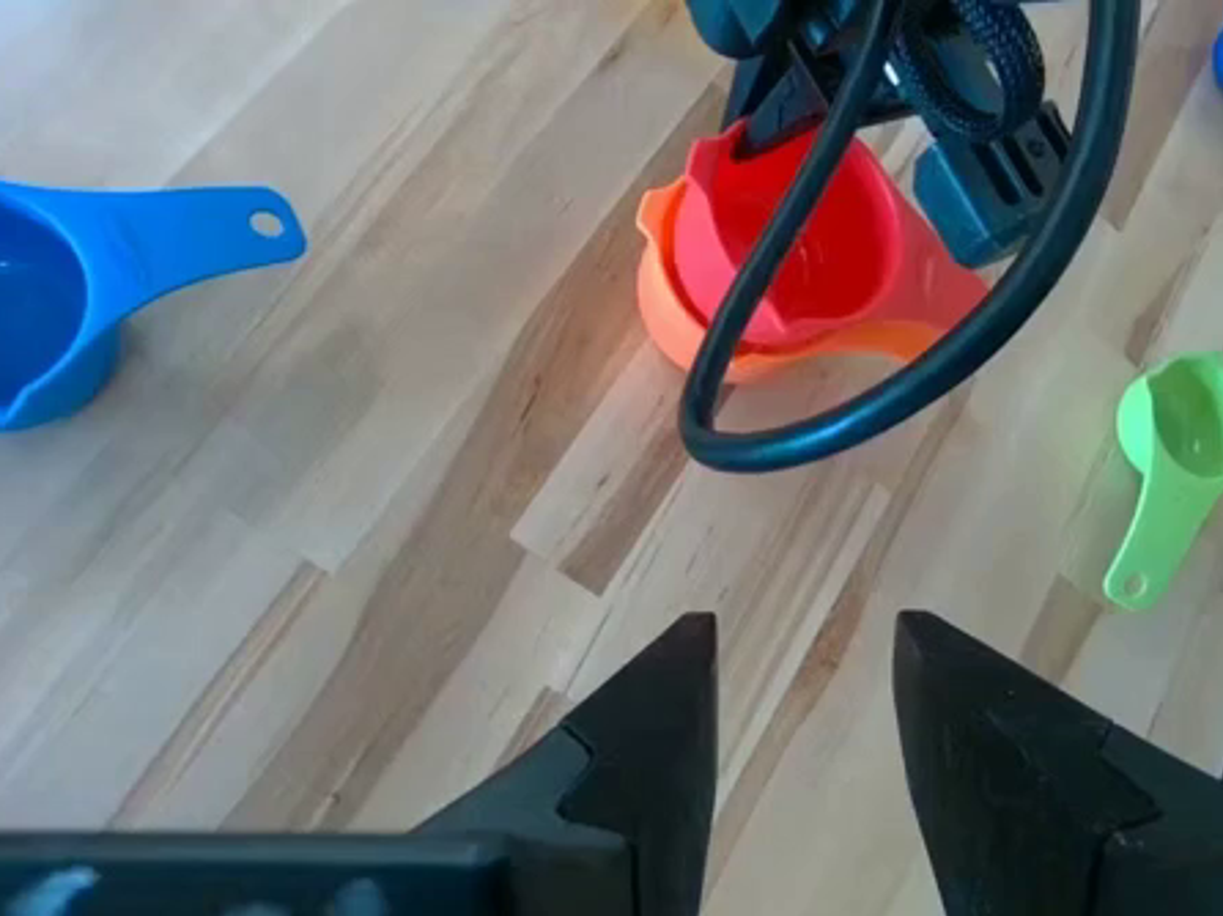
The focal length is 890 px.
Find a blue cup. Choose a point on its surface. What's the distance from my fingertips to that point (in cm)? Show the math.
Where the fingertips would meet: at (817, 656), depth ≈ 11.0 cm
Blue cup: at (6, 270), depth ≈ 30.3 cm
Ahead = object depth − fingertip depth = 30.3 − 11.0 = 19.3 cm
Right of the fingertips ≈ -26.2 cm
Down from the fingertips ≈ -9.9 cm
Straight-line distance = √(ahead² + right² + down²) = √(19.3² + (-26.2)² + (-9.9)²) = 34.0 cm
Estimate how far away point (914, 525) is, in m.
0.413
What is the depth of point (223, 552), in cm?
31.6
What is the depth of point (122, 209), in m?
0.281
